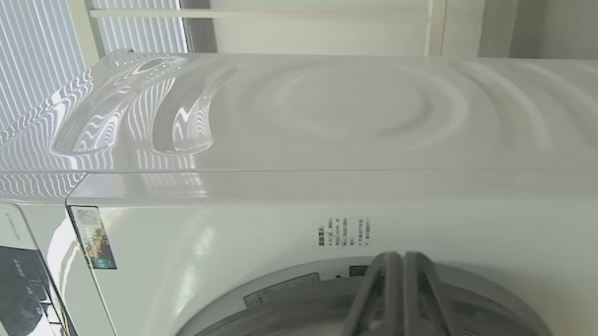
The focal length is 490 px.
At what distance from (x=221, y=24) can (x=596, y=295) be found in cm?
134.0

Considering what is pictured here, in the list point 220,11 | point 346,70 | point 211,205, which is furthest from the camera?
point 220,11

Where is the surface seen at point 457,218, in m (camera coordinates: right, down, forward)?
(0.147, 0.046, 0.439)

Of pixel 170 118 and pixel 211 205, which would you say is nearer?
pixel 211 205

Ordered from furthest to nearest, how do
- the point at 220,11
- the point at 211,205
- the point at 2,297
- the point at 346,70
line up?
the point at 220,11
the point at 346,70
the point at 2,297
the point at 211,205

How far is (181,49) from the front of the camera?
160.4 centimetres

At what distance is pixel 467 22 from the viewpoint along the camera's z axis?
1470 mm

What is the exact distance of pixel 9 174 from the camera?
0.53 meters

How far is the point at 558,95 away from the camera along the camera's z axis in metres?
0.67

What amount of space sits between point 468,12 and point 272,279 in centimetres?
125.9

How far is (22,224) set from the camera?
513mm

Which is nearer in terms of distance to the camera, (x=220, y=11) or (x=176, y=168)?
(x=176, y=168)

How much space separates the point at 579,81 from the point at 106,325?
738 mm

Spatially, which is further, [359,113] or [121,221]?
[359,113]

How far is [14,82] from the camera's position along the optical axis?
1.74m

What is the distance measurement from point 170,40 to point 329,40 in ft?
1.54

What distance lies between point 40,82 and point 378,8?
3.570 ft

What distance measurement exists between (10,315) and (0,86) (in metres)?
1.37

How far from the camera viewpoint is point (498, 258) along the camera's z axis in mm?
457

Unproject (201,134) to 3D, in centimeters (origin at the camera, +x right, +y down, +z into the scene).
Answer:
(-10.6, -3.6, 57.8)

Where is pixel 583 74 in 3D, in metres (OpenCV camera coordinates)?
(0.466, -0.159, 0.756)

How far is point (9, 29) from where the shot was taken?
167.5 centimetres

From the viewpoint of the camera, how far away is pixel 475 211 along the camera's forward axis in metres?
0.43
